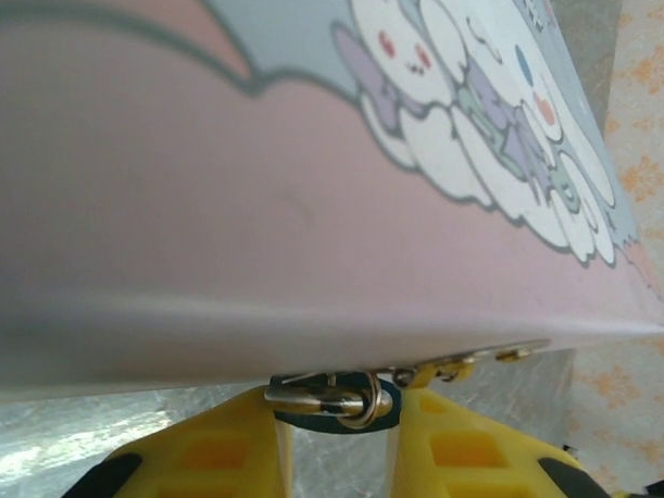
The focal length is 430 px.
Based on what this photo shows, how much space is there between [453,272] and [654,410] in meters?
0.662

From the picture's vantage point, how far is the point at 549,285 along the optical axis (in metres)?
0.082

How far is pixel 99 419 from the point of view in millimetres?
130

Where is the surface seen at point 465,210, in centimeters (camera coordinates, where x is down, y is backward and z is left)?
(-0.6, -6.9, -2.2)

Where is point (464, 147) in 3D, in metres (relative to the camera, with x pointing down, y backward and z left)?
(-0.018, -0.074, -0.023)

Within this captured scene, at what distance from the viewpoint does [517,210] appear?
0.083 metres

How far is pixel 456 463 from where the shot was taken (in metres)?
0.071

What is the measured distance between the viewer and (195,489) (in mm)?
59

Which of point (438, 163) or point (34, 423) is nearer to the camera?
point (438, 163)

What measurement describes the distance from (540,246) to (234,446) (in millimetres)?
68

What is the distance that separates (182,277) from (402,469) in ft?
0.152

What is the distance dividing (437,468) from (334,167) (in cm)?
4.5

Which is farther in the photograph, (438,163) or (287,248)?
(438,163)

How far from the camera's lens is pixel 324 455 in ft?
0.685

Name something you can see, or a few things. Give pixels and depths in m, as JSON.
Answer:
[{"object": "dark teal padlock", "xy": [334, 423], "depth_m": 0.079}]

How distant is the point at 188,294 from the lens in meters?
0.037

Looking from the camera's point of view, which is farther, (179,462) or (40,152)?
(179,462)

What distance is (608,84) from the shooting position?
0.506m
